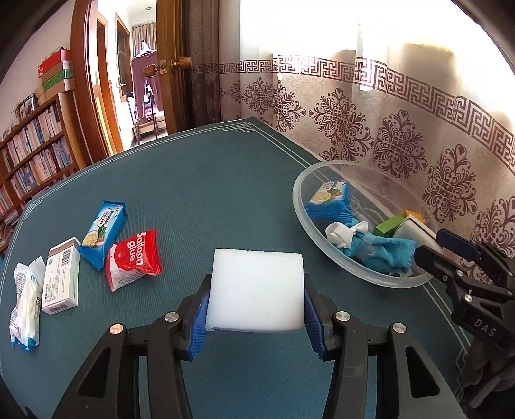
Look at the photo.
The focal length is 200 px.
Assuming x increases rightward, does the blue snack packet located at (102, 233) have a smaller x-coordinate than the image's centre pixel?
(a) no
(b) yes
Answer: (b) yes
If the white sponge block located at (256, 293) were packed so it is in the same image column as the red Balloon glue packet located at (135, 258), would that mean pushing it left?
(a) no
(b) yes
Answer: (b) yes
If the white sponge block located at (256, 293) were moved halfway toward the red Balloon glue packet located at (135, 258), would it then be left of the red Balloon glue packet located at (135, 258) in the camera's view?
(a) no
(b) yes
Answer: (a) no
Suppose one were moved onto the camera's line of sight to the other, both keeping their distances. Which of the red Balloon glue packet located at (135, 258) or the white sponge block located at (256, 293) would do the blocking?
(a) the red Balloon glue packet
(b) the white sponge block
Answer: (b) the white sponge block
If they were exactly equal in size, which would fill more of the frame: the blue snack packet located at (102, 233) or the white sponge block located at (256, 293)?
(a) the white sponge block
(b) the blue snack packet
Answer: (a) the white sponge block
